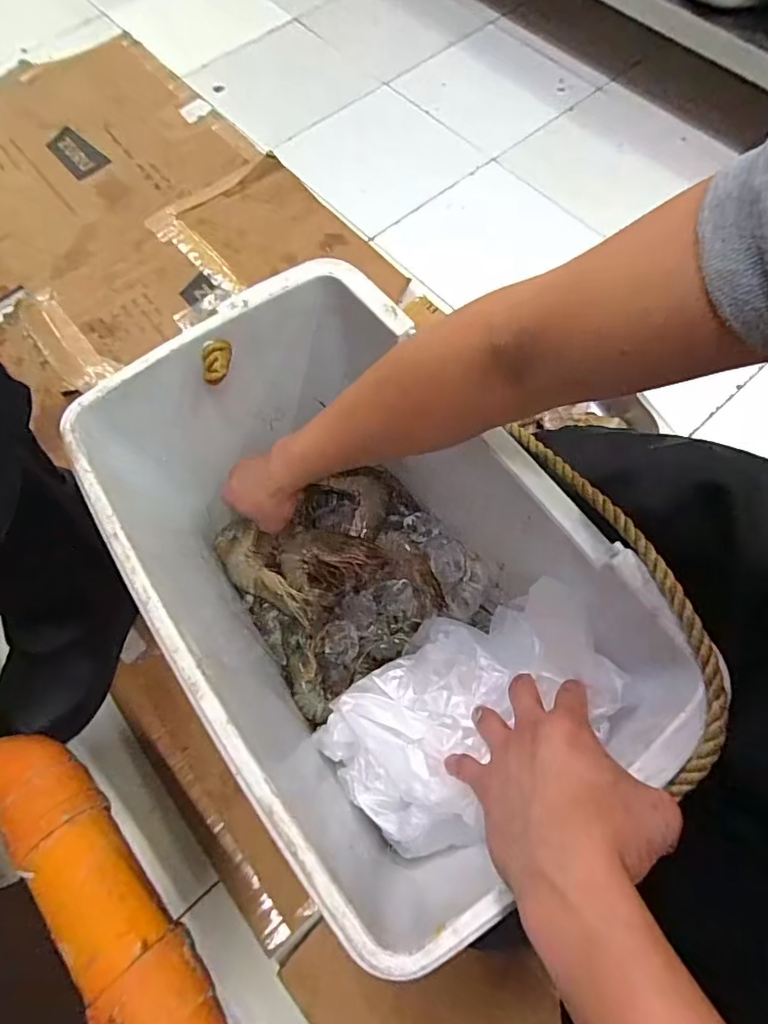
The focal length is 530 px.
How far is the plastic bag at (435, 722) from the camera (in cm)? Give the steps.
Edge pixels: (353, 803), (582, 609)
Actual span ~ 23.7 cm
Span in pixels = sqrt((582 - 353)**2 + (803 - 609)**2) = 300 px
Depth = focal length * actual span / span in pixels = 530 * 23.7 / 300 = 41.9 cm
